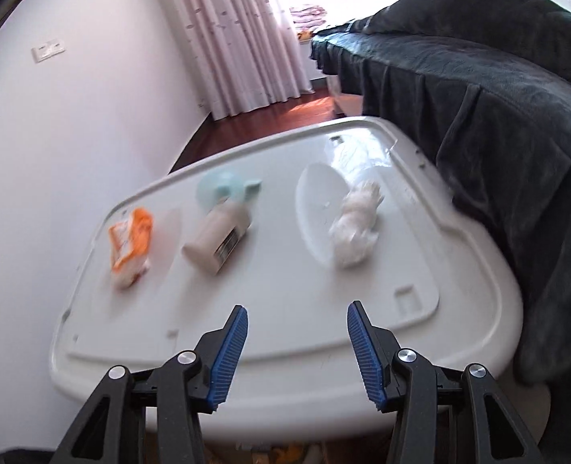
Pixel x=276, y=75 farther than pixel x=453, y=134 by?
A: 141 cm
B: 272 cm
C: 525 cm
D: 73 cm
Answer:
A
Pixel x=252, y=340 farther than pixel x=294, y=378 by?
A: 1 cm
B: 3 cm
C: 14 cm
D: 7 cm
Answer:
B
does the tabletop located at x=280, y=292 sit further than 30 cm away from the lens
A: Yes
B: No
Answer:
B
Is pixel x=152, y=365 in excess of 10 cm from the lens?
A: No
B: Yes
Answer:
B
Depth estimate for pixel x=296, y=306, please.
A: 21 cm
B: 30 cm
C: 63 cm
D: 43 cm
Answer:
A
